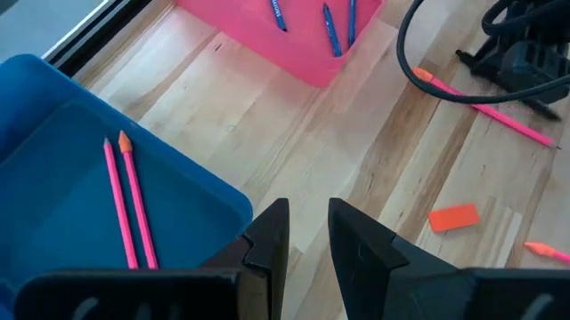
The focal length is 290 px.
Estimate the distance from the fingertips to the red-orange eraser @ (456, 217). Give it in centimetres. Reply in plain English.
Straight-line range from the fingertips to the red-orange eraser @ (456, 217): 25.6 centimetres.
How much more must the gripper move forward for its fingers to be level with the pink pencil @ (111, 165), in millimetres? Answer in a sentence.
Moving straight along its axis, the tool tip reaches the level of the pink pencil @ (111, 165) after 175 millimetres.
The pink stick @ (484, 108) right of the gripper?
Yes
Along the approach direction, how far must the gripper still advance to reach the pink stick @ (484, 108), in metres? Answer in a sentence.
In the pointing direction, the distance still to close between the jaws and the pink stick @ (484, 108) is 0.241 metres.
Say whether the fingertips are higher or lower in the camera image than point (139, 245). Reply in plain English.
In the camera image, the fingertips appear higher than point (139, 245).
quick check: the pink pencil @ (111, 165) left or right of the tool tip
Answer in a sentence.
The lateral correction needed for the pink pencil @ (111, 165) is to the left.
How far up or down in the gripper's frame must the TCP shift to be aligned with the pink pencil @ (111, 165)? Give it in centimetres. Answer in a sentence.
The up/down move of the end effector in its own frame that lines it up with the pink pencil @ (111, 165) is 4.6 centimetres down.
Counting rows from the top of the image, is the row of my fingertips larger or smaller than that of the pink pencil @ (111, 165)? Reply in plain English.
The row number is larger for the fingertips.
